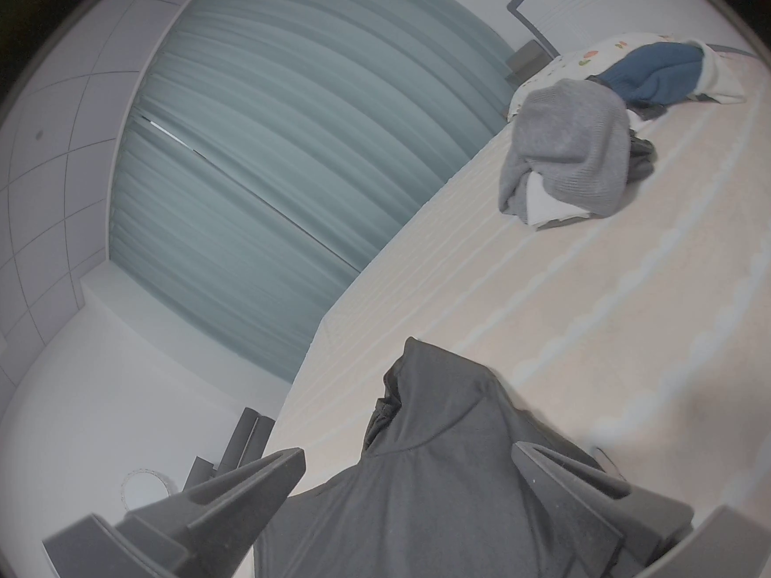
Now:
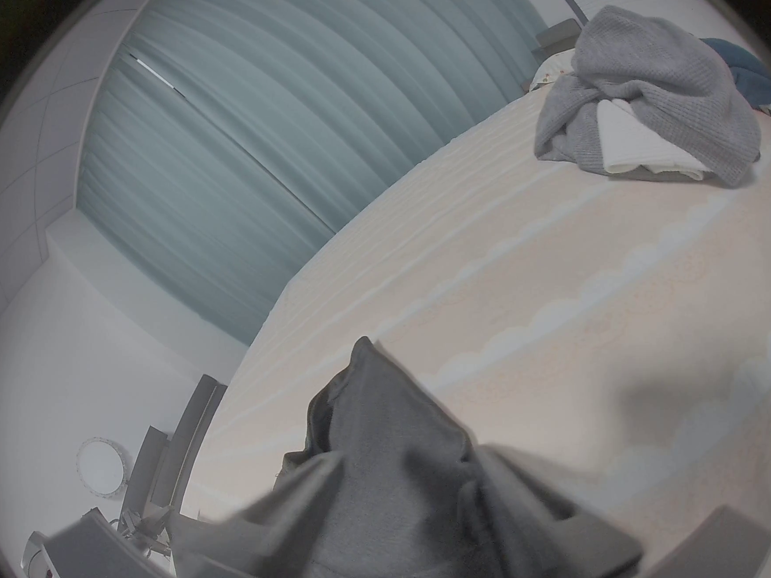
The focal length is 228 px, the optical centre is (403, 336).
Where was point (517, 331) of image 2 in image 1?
[480, 326]
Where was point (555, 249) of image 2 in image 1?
[500, 282]
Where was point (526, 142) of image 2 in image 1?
[495, 198]
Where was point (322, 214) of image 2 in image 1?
[344, 255]
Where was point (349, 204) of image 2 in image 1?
[368, 244]
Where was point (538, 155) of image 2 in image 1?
[501, 211]
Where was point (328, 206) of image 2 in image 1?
[348, 247]
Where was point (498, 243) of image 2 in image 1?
[474, 281]
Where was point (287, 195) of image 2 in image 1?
[312, 241]
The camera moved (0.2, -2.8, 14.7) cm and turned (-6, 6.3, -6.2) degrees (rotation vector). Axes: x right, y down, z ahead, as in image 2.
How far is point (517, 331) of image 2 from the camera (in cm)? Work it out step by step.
In image 1: (480, 326)
Lens distortion: small
Corrected for the turn = (480, 326) rotated by (6, -6.3, 6.2) degrees = (455, 309)
Shift in x = 455 − 517 = -62 px
Pixels from centre = 455 − 403 = 52 px
Depth = (focal length × move right − pixels from centre × move ahead) / shift = (228 × 0.2 − 52 × 14.7) / (-62) = (45.6 − 764.4) / (-62) = -718.8 / (-62) = 11.6 cm
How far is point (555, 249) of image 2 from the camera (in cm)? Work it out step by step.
In image 1: (500, 282)
Lens distortion: too large to triangulate
Estimated depth ≈ 12.4 cm
